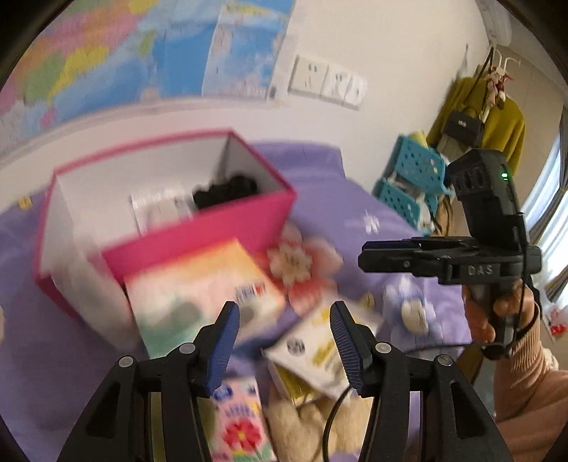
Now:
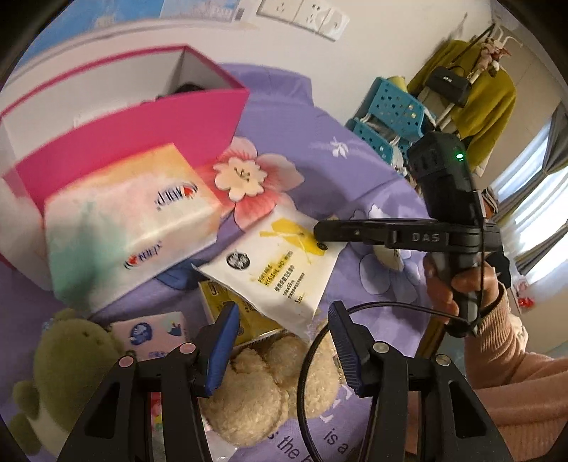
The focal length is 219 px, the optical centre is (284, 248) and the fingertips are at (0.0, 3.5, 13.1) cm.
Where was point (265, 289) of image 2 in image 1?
[317, 369]
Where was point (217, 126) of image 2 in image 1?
[272, 224]
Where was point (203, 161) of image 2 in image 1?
[258, 248]
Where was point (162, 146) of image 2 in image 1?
[229, 243]
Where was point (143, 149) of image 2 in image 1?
[211, 242]
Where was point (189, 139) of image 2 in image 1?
[248, 235]
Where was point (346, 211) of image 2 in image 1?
[379, 287]
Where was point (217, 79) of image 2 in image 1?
[266, 176]
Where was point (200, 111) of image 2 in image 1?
[259, 215]
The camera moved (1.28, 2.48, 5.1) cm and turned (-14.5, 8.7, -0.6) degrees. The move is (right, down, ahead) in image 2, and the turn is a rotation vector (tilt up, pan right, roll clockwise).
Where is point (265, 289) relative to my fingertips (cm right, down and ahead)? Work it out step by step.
In image 1: (317, 369)
Lens distortion: too large to triangulate
Estimated depth ≈ 13.6 cm
Right of the camera = (x - centre x) × depth / focal length = (265 - 284) × 13.6 / 219 = -1.2 cm
Down from the camera = (y - centre y) × depth / focal length = (289 - 248) × 13.6 / 219 = 2.5 cm
Offset = (right, down, depth) - fingertips = (-1.2, 2.5, 13.6) - (0.0, 3.5, 13.1) = (-1.2, -1.0, 0.5) cm
Between the fingers? maybe
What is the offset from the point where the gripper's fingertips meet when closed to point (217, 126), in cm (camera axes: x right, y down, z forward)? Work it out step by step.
In image 1: (272, 224)
Lens distortion: too large to triangulate
Estimated depth ≈ 17.5 cm
Right of the camera ≈ -6.2 cm
Down from the camera ≈ -11.4 cm
Offset = (right, down, depth) - fingertips = (-6.2, -11.4, 17.5) - (0.0, 3.5, 13.1) = (-6.2, -14.9, 4.4) cm
Between the fingers? no
